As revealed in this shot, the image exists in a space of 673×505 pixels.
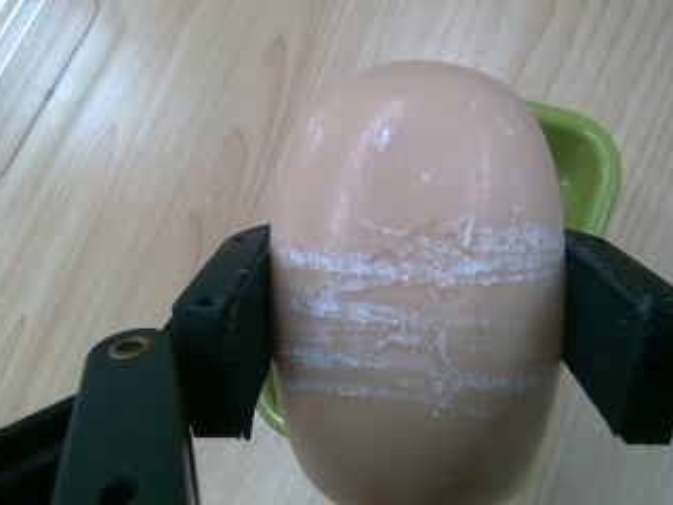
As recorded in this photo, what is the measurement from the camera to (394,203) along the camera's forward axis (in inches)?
2.77

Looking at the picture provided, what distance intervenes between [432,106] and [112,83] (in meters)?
0.21

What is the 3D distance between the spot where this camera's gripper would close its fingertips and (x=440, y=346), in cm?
4.2

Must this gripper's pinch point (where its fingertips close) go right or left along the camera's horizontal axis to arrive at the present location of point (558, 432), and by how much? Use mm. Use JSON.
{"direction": "right", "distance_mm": 62}

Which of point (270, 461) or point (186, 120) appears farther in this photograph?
point (186, 120)

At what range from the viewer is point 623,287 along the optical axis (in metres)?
0.07

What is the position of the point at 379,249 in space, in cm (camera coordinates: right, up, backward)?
(0.7, 0.0, -7.1)

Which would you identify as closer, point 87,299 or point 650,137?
point 650,137

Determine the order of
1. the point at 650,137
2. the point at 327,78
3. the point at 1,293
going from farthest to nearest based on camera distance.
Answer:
1. the point at 1,293
2. the point at 327,78
3. the point at 650,137

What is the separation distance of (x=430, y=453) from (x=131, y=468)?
45 mm

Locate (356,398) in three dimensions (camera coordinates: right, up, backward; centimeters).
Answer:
(0.3, -2.4, -7.4)

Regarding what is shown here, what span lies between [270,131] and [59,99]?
118mm

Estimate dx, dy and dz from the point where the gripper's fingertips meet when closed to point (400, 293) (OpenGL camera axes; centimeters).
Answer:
(-0.7, 0.1, 4.2)

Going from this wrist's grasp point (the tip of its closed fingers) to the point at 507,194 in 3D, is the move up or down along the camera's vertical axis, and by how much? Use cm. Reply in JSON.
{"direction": "up", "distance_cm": 1.7}

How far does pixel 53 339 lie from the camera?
0.705 ft

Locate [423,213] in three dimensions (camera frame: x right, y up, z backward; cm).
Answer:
(1.4, 0.6, -7.0)

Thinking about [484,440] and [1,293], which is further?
[1,293]

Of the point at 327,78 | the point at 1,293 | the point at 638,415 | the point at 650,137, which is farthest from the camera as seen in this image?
the point at 1,293

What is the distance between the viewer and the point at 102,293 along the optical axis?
8.40 inches

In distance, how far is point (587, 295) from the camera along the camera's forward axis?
0.243ft

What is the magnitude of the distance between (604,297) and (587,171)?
0.09 m

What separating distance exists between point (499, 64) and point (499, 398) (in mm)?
161

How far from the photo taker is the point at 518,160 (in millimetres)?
71

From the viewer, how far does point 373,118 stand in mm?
72

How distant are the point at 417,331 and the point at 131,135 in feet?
0.67

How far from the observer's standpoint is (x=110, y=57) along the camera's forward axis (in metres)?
0.24

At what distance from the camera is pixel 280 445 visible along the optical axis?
18.0 cm
